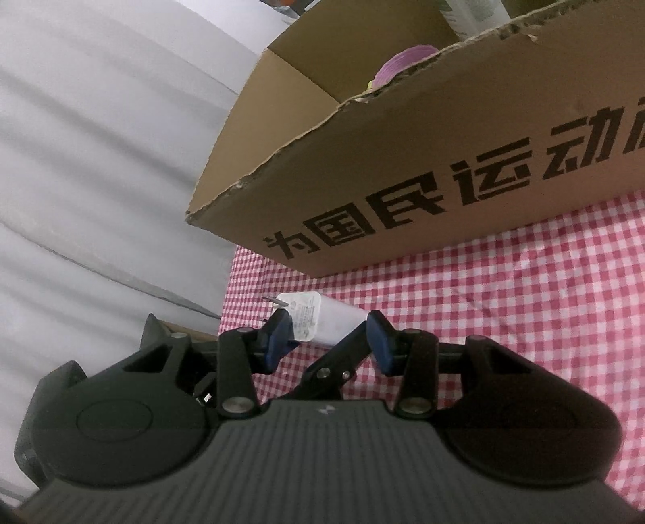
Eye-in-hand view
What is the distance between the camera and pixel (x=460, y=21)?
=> Estimated at 172 mm.
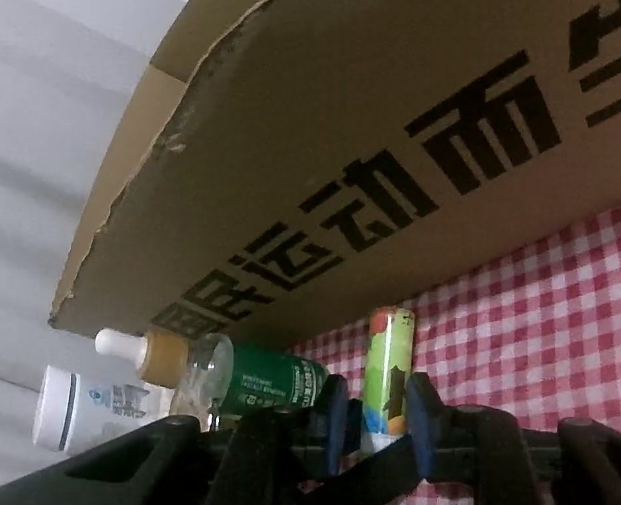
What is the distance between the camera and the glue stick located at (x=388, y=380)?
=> Estimated at 146 mm.
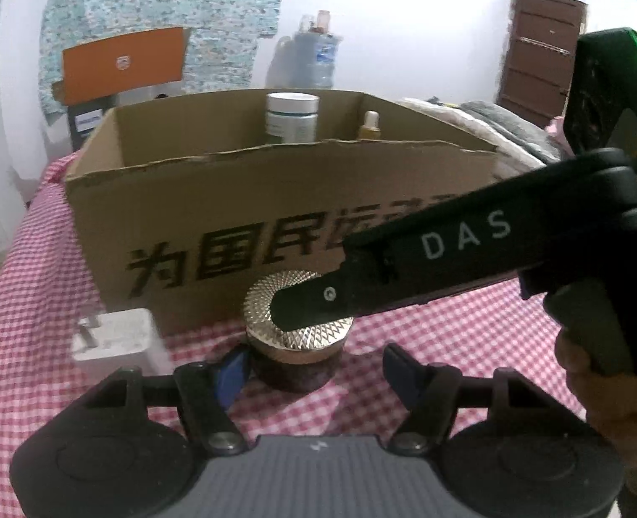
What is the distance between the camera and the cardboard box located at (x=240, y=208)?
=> Estimated at 157 mm.
